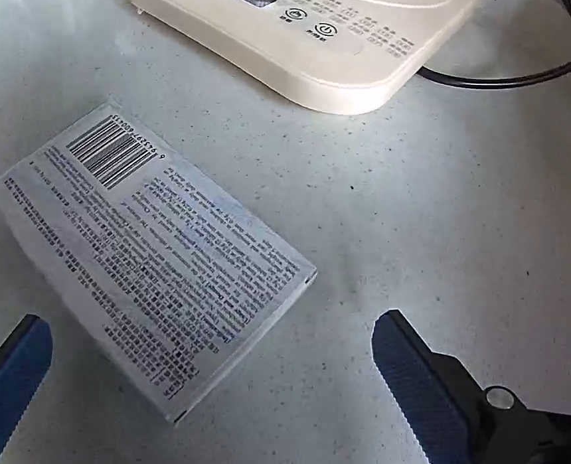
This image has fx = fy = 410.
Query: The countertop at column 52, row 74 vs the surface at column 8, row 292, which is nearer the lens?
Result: The surface at column 8, row 292.
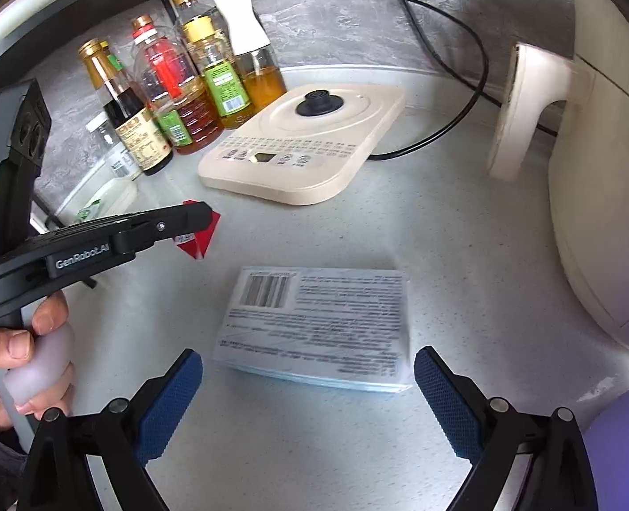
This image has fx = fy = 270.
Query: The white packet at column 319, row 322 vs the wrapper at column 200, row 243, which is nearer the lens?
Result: The white packet.
